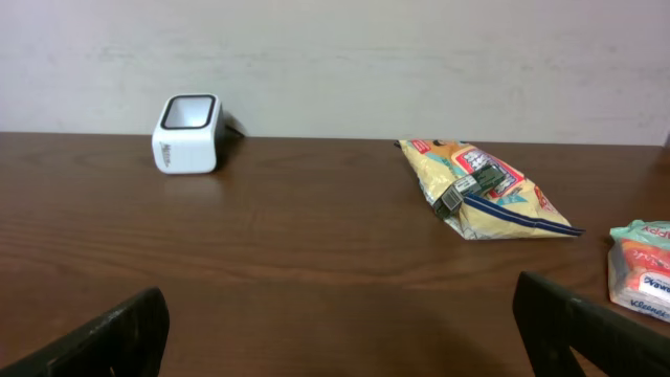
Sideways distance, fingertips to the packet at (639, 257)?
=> 0.277 m right.
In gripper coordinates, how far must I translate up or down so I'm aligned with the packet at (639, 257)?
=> 0.113 m down.
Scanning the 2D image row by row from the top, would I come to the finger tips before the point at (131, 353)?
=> Yes.
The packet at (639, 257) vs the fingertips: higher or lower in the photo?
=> Higher.
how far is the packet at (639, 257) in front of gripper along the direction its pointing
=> 0.181 m.
